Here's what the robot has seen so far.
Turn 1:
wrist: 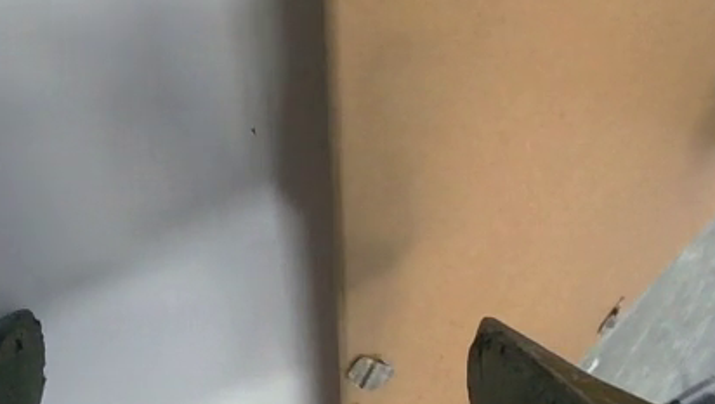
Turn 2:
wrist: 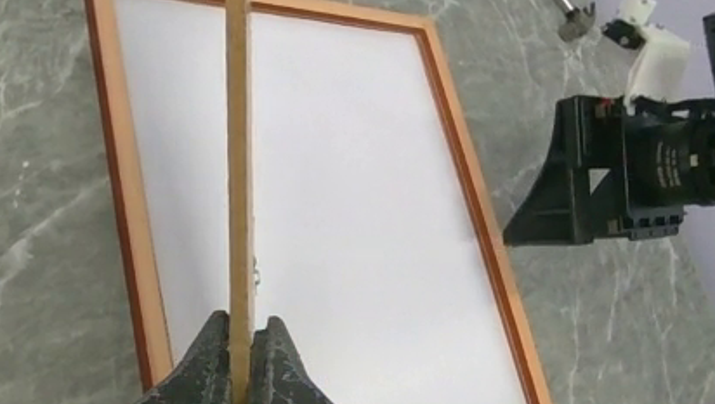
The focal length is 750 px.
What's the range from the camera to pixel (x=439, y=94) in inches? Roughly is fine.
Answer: 28 in
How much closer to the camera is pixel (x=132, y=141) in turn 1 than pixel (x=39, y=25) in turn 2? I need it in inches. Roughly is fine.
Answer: 14 in
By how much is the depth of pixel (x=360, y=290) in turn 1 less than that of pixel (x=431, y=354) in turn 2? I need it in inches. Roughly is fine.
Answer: 16 in
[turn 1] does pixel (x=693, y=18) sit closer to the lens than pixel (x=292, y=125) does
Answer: no
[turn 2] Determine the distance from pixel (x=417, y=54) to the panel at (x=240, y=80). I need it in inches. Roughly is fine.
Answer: 25 in
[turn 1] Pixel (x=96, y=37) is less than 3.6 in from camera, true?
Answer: no
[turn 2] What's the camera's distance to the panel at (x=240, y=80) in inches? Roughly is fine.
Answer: 5 in
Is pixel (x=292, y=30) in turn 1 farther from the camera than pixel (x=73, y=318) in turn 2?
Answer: no
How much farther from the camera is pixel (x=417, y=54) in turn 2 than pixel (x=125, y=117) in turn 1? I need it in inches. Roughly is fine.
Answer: 23 in
